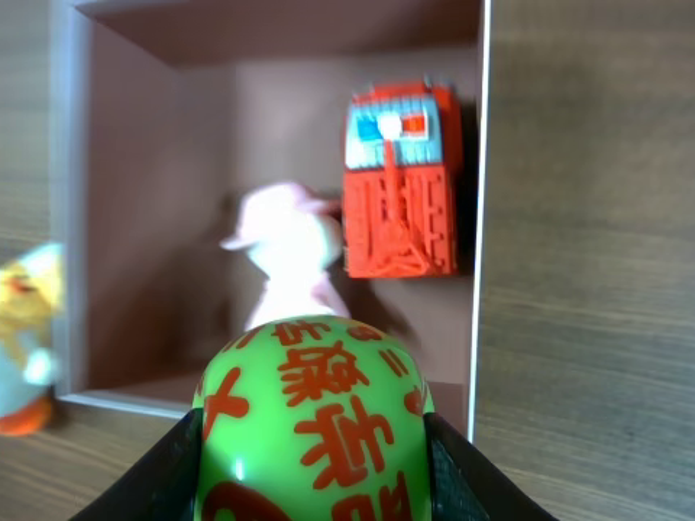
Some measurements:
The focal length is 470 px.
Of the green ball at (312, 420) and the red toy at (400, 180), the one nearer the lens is the green ball.
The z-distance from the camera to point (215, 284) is thirty centimetres.
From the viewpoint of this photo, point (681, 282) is twenty-four centimetres away.
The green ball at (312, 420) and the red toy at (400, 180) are fourteen centimetres apart.
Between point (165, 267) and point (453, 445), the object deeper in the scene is point (165, 267).
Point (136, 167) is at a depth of twenty-six centimetres.
